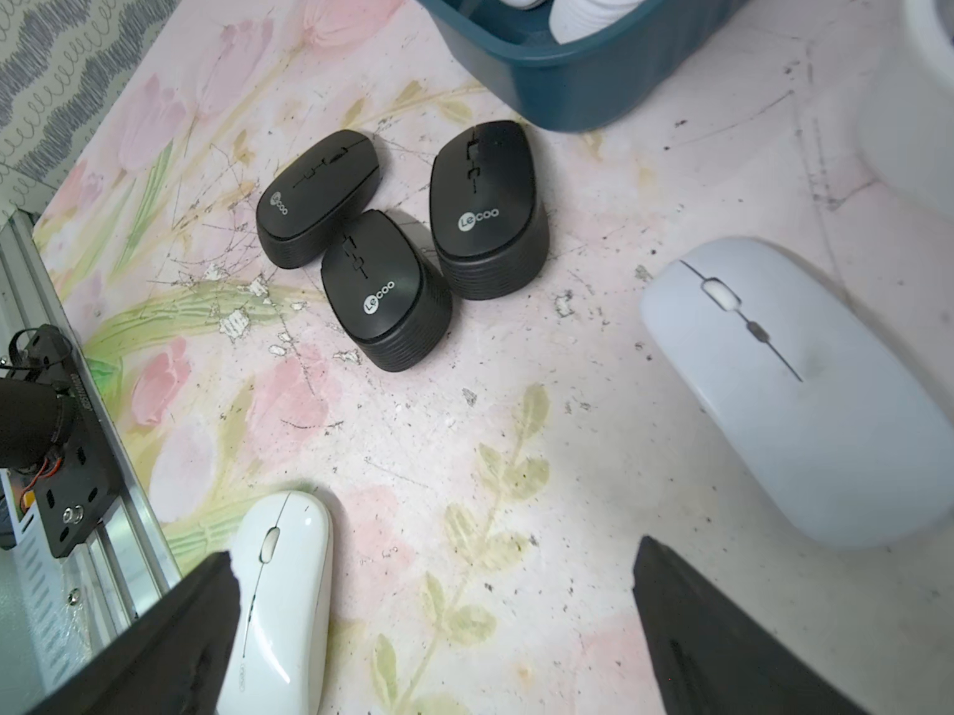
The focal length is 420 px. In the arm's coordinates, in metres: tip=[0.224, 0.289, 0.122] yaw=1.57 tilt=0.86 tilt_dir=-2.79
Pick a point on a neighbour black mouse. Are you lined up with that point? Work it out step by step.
Neighbour black mouse: pixel (386, 290)
Where the gripper would land if it went straight down: (525, 530)
Error right in the picture: about -0.058 m
Error up in the picture: about 0.106 m
Picture right, in the arm's axes = (cos(yaw), sin(yaw)) = (cos(1.57), sin(1.57)) = (0.001, 1.000)
Picture up, in the arm's axes = (-sin(yaw), cos(yaw)) = (-1.000, 0.001)
Move = error right * picture right + error up * picture up = -0.058 * (0.001, 1.000) + 0.106 * (-1.000, 0.001) = (-0.106, -0.058) m
New position = tip + move = (0.224, 0.289) + (-0.106, -0.058) = (0.118, 0.231) m
Length of the move = sqrt((-0.106)^2 + (-0.058)^2) = 0.121 m
Lined up (within 0.02 m)? 0.121 >= 0.02, so no
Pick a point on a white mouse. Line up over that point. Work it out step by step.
White mouse: pixel (844, 438)
Where the gripper would land if it went straight down: (525, 530)
Error right in the picture: about 0.111 m
Error up in the picture: about 0.031 m
Picture right, in the arm's axes = (cos(yaw), sin(yaw)) = (cos(1.57), sin(1.57)) = (0.001, 1.000)
Picture up, in the arm's axes = (-sin(yaw), cos(yaw)) = (-1.000, 0.001)
Move = error right * picture right + error up * picture up = 0.111 * (0.001, 1.000) + 0.031 * (-1.000, 0.001) = (-0.031, 0.111) m
New position = tip + move = (0.224, 0.289) + (-0.031, 0.111) = (0.193, 0.400) m
Length of the move = sqrt((-0.031)^2 + 0.111^2) = 0.115 m
Lined up before the move (within 0.02 m)? 0.115 >= 0.02, so no
